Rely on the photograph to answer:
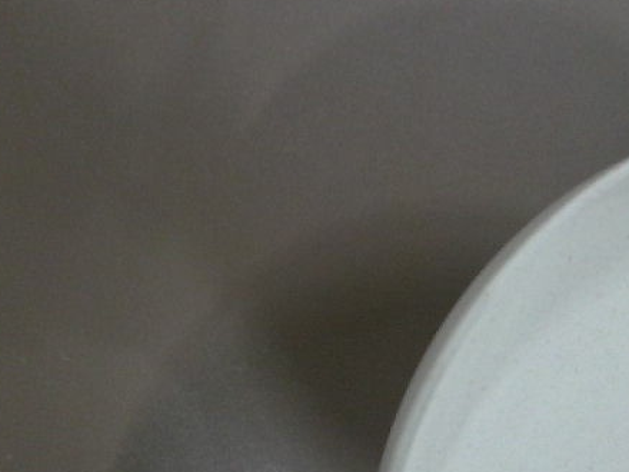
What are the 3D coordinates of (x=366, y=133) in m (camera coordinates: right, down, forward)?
(0.016, -0.032, 0.209)

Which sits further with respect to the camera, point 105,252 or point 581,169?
point 581,169

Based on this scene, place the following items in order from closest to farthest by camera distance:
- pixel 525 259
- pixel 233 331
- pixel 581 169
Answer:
pixel 525 259, pixel 233 331, pixel 581 169

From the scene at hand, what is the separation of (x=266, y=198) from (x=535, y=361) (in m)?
0.09

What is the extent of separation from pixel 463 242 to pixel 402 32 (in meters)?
0.07

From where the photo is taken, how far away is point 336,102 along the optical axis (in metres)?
0.20

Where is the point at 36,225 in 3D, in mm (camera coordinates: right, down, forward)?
(-78, -3, 188)

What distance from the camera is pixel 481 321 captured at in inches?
6.40

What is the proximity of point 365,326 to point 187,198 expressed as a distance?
71mm

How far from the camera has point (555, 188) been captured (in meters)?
0.23

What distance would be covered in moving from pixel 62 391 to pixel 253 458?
0.208ft

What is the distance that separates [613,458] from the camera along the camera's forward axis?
0.19 m

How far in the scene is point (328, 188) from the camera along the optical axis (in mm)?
208

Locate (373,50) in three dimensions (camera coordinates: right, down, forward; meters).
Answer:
(0.018, -0.058, 0.205)

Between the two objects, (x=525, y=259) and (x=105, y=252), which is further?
(x=105, y=252)

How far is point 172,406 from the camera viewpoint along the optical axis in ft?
0.68

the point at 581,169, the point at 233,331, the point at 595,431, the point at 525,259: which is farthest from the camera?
the point at 581,169

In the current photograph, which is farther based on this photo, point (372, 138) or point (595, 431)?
point (372, 138)

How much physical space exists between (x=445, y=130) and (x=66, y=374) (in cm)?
13.9

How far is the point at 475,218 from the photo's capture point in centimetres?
22.4

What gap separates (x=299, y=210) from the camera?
8.15 inches

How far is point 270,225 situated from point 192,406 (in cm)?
6.1

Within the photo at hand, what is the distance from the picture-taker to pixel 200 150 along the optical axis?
196mm
